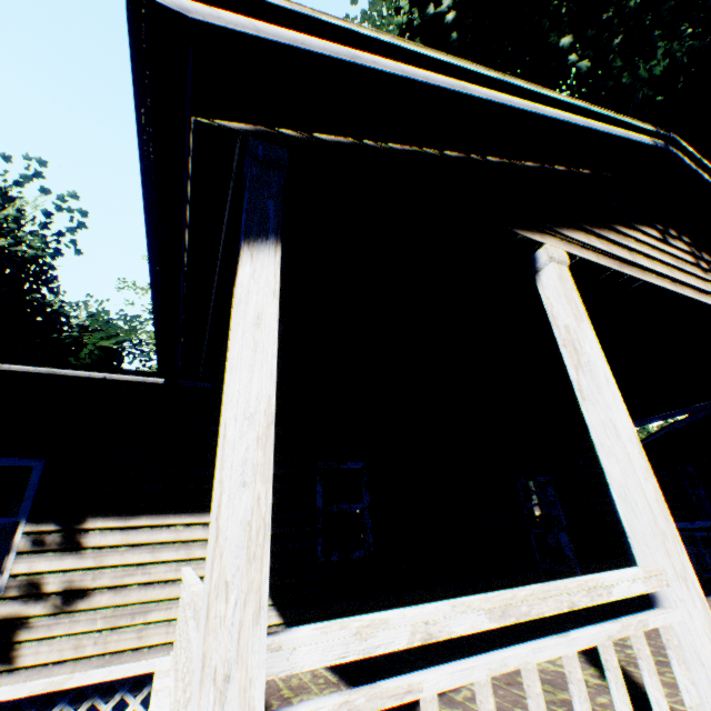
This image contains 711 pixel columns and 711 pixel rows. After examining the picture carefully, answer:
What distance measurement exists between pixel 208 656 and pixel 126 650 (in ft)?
16.7

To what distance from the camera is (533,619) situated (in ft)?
17.7

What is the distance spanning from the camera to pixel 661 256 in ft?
13.9

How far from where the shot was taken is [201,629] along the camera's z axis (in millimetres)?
1154

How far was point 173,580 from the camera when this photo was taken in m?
4.98

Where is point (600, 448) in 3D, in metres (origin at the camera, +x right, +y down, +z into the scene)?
(1.71, 0.65, 2.48)

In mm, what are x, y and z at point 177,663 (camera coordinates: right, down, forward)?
(-1826, 3157, 3641)

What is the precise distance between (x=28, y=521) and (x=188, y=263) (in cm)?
440

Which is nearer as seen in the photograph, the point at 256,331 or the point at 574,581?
the point at 256,331

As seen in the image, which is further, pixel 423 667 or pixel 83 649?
pixel 83 649

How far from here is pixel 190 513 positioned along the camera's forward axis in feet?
17.7

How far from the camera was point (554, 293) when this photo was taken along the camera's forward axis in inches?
117

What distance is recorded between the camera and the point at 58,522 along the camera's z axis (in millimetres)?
4746

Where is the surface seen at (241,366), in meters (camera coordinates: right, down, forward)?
(-0.48, 0.04, 1.49)

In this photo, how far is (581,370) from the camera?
2674 millimetres

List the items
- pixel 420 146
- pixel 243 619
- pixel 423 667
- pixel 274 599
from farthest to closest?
pixel 274 599 > pixel 423 667 > pixel 420 146 > pixel 243 619

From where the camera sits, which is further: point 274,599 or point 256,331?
point 274,599

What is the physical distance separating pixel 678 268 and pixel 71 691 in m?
8.85

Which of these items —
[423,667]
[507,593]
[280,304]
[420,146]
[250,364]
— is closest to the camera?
[250,364]

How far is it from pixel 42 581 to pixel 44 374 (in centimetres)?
259

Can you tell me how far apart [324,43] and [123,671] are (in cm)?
659

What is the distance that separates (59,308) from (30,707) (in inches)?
1418

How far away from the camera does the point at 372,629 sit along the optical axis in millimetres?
1307
